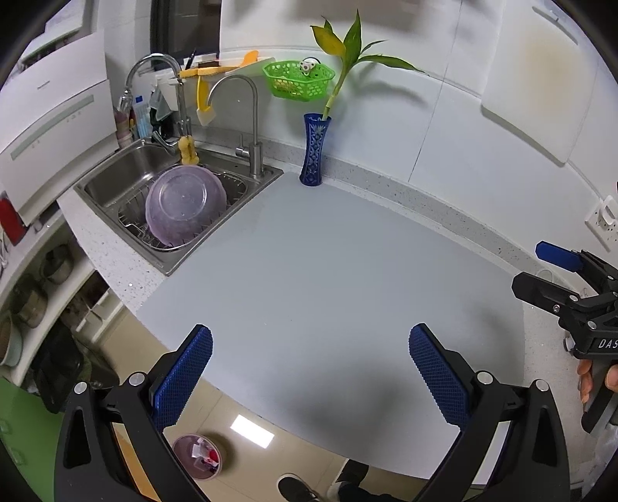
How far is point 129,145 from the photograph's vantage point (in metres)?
0.71

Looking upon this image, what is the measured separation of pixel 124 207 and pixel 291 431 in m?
0.65

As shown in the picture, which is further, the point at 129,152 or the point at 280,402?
the point at 129,152

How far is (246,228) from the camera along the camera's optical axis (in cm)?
45.4

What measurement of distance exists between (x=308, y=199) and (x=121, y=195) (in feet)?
2.71

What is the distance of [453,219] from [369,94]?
1.173 ft

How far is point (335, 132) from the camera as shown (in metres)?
0.52

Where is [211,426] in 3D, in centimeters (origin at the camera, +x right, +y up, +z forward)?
(-45.5, -75.1, 82.5)

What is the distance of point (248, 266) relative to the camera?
0.40m

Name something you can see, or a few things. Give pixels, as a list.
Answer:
- floor bin (199,456)

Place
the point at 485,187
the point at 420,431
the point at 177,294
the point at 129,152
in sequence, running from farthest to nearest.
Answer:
the point at 129,152 → the point at 485,187 → the point at 177,294 → the point at 420,431

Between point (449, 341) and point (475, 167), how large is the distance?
0.37 meters

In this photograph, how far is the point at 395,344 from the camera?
33.5 centimetres

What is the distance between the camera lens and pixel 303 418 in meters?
0.26

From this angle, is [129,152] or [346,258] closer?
[346,258]

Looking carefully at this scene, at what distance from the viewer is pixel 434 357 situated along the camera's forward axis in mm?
80

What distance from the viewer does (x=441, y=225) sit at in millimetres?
533

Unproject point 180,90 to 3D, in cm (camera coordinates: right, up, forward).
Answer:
(-35.8, 46.9, 44.9)
